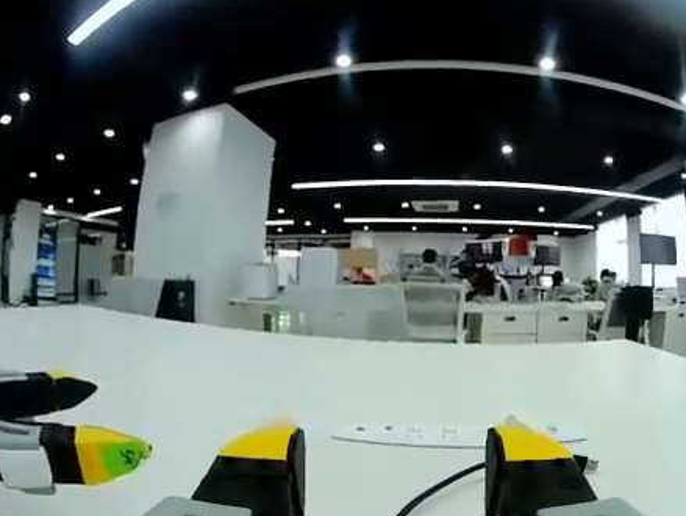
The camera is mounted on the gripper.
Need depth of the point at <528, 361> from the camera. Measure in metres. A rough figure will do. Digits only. 0.64
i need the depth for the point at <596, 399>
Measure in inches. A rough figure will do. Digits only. 14
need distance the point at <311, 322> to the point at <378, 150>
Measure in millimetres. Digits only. 3846
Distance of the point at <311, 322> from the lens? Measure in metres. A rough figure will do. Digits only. 1.15
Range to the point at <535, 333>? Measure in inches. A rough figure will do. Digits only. 78
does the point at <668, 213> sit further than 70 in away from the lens yes
